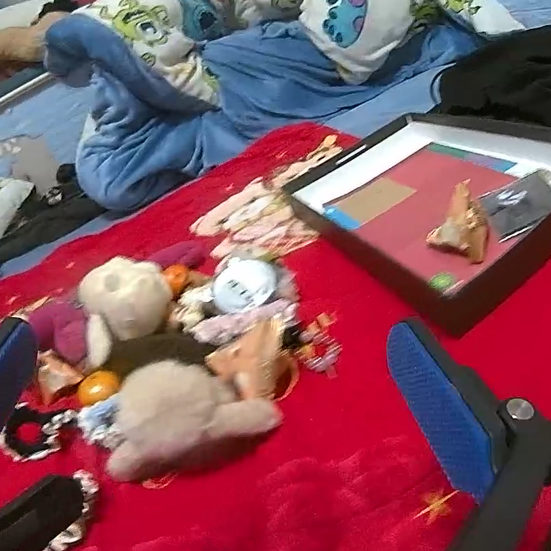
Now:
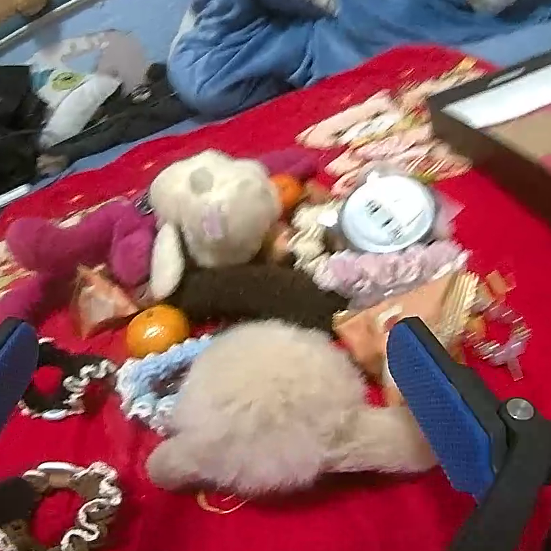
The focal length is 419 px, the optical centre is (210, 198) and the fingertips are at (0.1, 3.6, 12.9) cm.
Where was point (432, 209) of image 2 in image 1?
[274, 279]
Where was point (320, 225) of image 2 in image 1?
[198, 301]
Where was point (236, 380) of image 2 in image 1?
[146, 394]
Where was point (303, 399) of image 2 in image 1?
[187, 399]
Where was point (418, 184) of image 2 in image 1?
[265, 263]
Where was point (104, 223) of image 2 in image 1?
[45, 319]
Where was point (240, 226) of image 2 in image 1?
[144, 310]
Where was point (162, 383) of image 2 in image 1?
[109, 418]
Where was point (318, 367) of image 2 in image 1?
[188, 380]
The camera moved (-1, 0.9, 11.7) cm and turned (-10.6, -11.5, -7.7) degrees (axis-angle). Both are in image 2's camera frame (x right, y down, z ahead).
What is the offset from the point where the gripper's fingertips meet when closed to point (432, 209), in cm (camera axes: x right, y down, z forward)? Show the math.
Match in image 1: (274, 279)
Lens distortion: too large to triangulate
Estimated depth ~ 20.9 cm
Right of the camera ~ 12.3 cm
Down from the camera ~ 0.6 cm
Offset = (right, down, depth) - fingertips = (12.3, 0.6, 20.9) - (0.1, 3.6, 12.9) = (12.2, -3.0, 8.0) cm
Would the fingertips close on that exact spot? no
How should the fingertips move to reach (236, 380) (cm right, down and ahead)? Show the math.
Match in image 1: (146, 394)
Lens distortion: too large to triangulate
Estimated depth ~ 11.7 cm
Right of the camera ~ 0.8 cm
Down from the camera ~ 5.5 cm
Offset = (right, down, depth) - fingertips = (0.8, 5.5, 11.7) - (0.1, 3.6, 12.9) = (0.7, 1.9, -1.2) cm
Would the fingertips close on that exact spot? maybe
